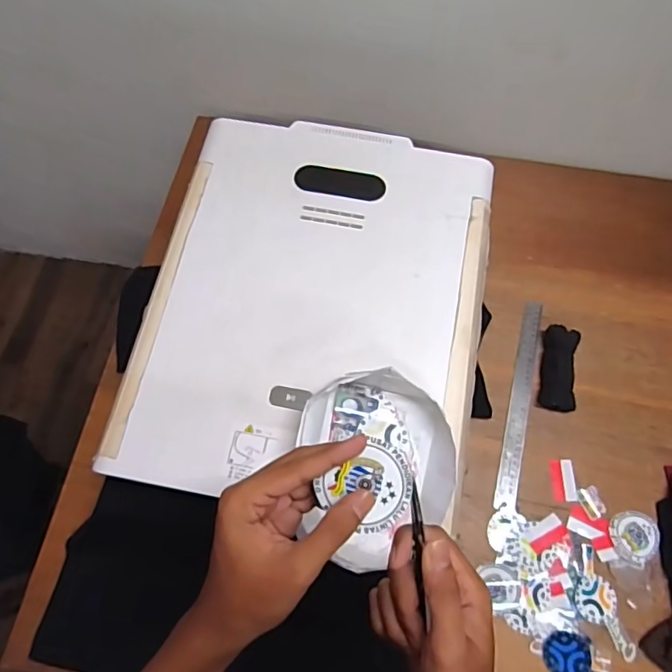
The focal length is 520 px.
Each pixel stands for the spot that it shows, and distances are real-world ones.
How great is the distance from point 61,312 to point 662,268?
1.70 meters

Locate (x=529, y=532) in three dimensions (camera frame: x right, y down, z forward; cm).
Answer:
(25.9, 26.3, 69.9)

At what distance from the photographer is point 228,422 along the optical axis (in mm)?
601

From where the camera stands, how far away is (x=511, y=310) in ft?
2.73

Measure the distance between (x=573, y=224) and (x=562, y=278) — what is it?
0.11 metres

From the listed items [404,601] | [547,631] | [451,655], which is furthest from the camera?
[547,631]

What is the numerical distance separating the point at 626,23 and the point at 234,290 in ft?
2.57

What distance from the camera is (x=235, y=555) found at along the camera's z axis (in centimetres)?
32.6

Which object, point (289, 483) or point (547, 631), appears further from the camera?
point (547, 631)

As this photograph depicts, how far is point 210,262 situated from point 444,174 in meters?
0.33

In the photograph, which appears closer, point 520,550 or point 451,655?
point 451,655

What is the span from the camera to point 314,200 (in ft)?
2.27

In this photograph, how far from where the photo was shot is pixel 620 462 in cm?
73.4

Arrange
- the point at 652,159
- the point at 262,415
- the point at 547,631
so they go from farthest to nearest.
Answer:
the point at 652,159 > the point at 547,631 > the point at 262,415

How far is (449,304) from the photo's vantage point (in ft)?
2.09

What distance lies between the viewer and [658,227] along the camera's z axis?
2.827ft

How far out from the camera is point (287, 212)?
685 millimetres

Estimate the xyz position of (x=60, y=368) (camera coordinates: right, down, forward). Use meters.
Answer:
(-0.873, 0.101, 1.629)

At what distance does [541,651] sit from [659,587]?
7.09 inches

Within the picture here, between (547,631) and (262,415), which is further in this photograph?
(547,631)

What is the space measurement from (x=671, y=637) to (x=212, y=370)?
0.65m

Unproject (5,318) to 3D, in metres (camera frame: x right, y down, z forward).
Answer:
(-1.083, -0.057, 1.686)

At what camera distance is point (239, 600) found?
32.2 centimetres
